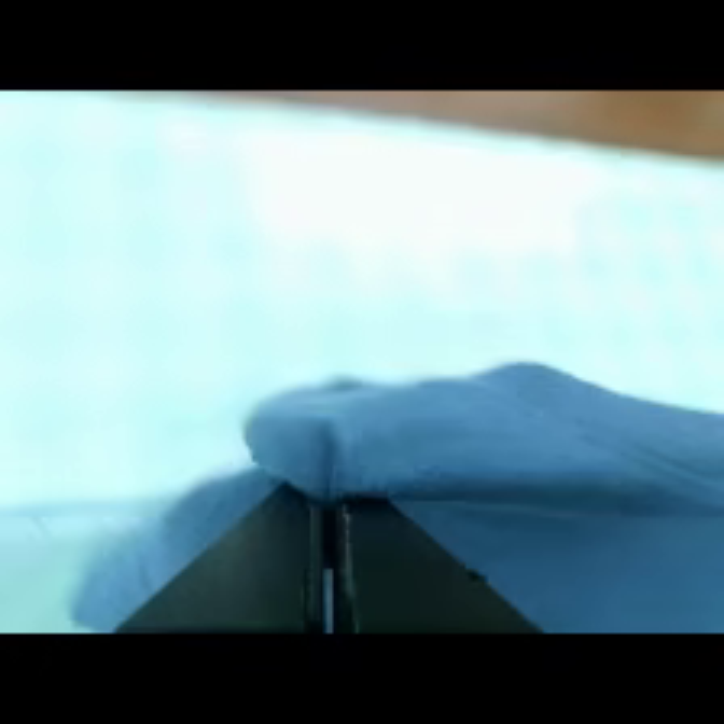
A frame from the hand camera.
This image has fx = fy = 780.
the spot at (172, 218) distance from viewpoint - 0.630 meters
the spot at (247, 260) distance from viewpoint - 0.640 meters
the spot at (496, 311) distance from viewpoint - 0.717 meters
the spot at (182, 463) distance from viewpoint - 0.548 meters
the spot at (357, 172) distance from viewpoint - 0.721 meters
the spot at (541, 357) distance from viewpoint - 0.715 meters
